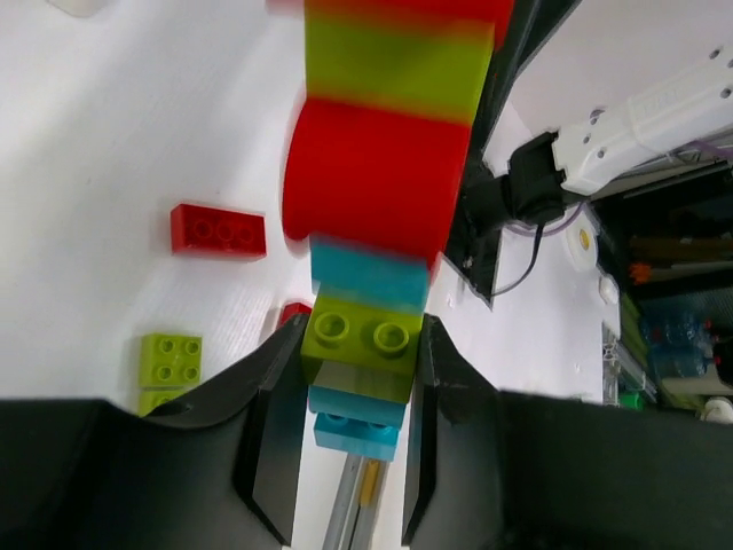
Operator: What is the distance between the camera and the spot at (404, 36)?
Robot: 7.1 cm
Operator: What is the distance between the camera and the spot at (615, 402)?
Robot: 83.1 cm
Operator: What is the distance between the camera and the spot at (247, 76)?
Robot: 38.3 cm
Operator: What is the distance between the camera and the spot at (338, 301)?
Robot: 11.7 cm
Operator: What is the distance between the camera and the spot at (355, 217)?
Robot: 8.2 cm
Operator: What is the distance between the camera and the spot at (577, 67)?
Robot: 68.0 cm
